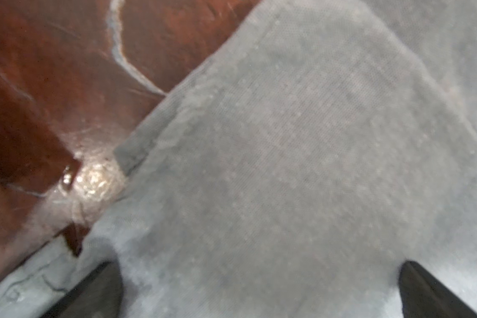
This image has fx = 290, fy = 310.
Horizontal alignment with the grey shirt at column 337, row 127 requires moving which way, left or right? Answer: Right!
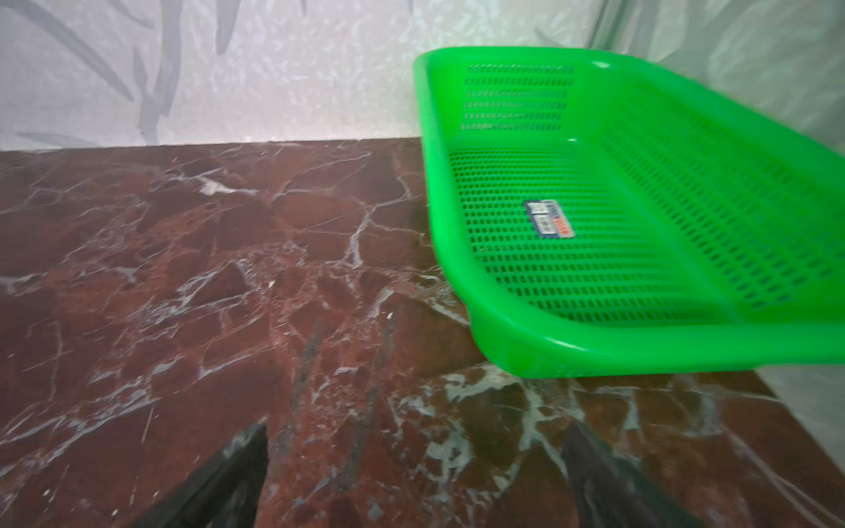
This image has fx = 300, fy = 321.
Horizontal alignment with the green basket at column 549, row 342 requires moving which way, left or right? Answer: Right!
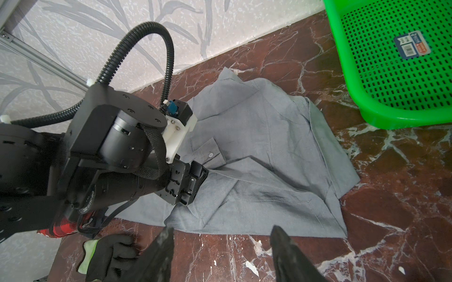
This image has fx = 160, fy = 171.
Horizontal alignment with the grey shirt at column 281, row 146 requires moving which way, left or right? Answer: Right!
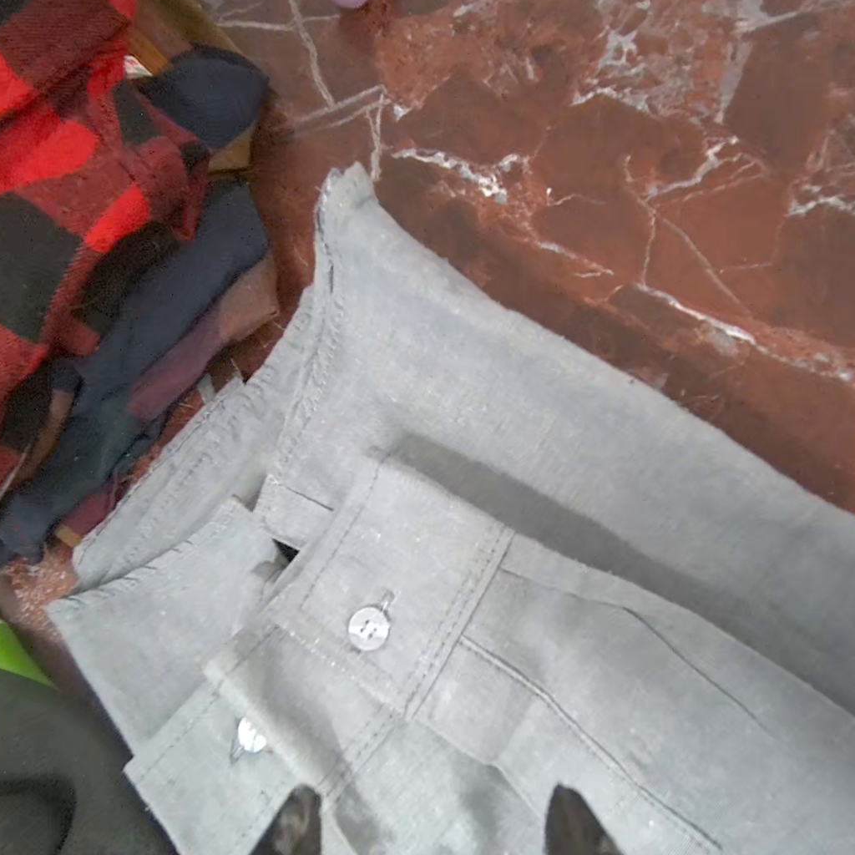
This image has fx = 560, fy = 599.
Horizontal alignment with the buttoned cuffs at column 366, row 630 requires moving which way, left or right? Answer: Left!
